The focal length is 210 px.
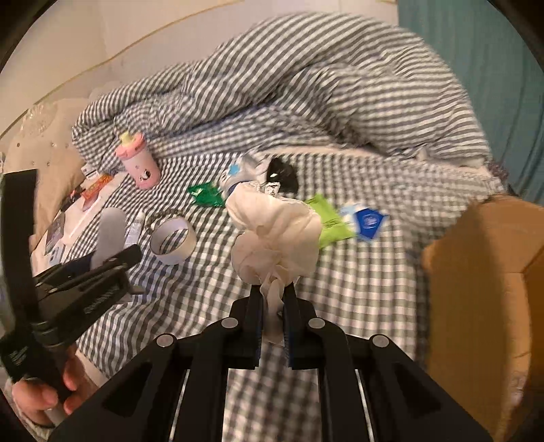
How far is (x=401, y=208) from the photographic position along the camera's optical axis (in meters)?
0.314

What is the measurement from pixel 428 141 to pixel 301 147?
12.57 inches

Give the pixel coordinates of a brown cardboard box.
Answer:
(476, 289)

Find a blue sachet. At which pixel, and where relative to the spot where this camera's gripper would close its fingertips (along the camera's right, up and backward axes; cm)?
(367, 221), offset (14.1, 4.6, -16.1)

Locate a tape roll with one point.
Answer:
(173,240)

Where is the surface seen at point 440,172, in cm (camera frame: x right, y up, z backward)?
(37.3, 12.3, -34.1)

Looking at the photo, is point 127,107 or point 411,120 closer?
point 411,120

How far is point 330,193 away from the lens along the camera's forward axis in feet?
1.188

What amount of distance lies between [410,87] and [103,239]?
55.2 cm

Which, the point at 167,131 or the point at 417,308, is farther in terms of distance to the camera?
the point at 167,131

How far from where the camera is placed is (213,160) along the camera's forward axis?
1.648 ft

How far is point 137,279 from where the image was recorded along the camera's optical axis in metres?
0.304

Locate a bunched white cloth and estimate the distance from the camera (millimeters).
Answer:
[275, 235], 122 millimeters

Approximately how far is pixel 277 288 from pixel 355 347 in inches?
2.23

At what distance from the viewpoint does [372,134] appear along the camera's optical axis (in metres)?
0.373

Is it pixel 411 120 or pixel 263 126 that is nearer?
pixel 411 120

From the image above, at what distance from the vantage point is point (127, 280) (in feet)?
0.385

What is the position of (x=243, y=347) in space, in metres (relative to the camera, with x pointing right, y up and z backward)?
(-0.011, -0.045, -0.070)

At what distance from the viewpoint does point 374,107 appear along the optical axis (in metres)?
0.321

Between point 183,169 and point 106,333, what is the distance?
0.432 m

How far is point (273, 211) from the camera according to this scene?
117 millimetres
